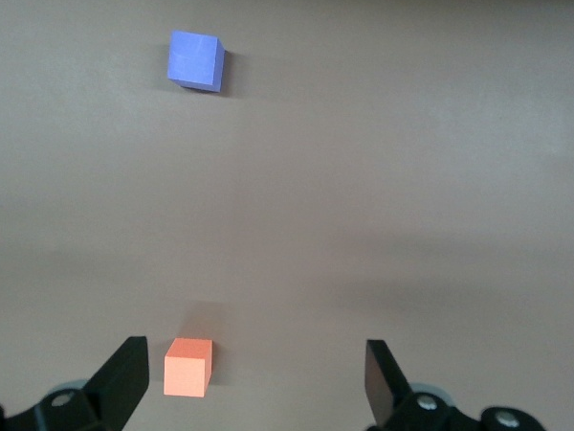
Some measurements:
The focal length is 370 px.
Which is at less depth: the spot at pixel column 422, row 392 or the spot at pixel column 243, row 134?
The spot at pixel column 422, row 392 is closer.

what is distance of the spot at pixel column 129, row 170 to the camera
That's 550mm.

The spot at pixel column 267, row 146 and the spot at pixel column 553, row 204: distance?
My estimate is 453mm.

